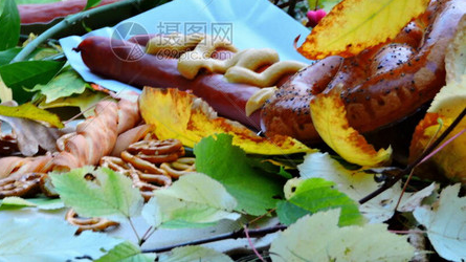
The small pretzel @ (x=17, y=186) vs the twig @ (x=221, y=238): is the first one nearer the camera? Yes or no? No
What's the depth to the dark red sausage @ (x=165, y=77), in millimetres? 932 millimetres
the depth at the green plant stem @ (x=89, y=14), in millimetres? 1077 millimetres
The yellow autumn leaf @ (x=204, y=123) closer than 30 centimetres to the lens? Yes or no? No
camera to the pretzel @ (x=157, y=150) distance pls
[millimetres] 787 millimetres
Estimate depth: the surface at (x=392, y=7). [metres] 0.618 metres
